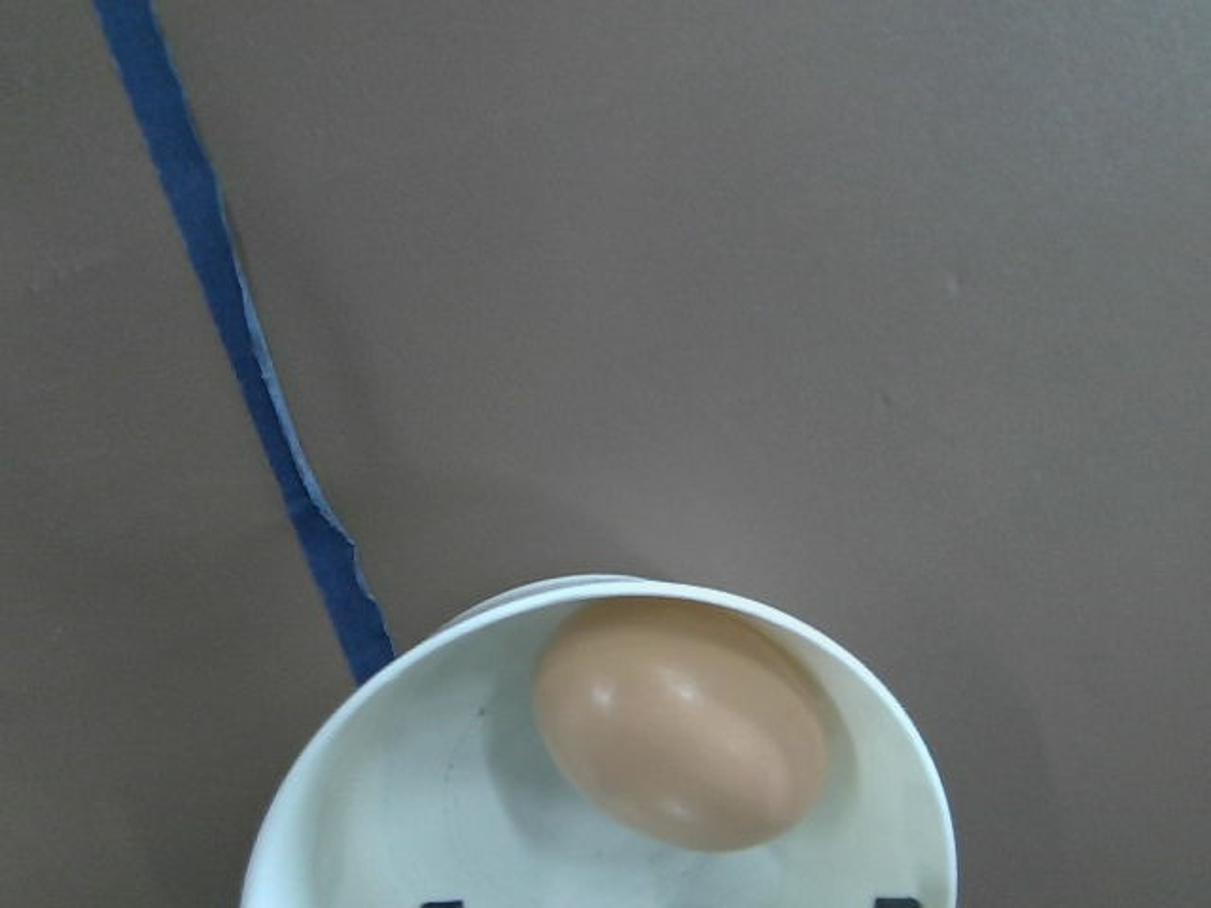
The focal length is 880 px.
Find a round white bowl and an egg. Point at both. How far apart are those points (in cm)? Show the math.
Round white bowl: pixel (869, 755), depth ≈ 17.3 cm
Egg: pixel (680, 719), depth ≈ 15.5 cm
Difference in the image plane ≈ 4.1 cm
Depth difference = 17.3 − 15.5 = 1.8 cm
Total distance = √(difference in the image plane² + depth difference²) = √(4.1² + 1.8²) = 4.5 cm
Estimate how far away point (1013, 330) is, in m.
0.191
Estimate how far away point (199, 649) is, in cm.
17.8
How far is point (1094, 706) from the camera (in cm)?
20.6
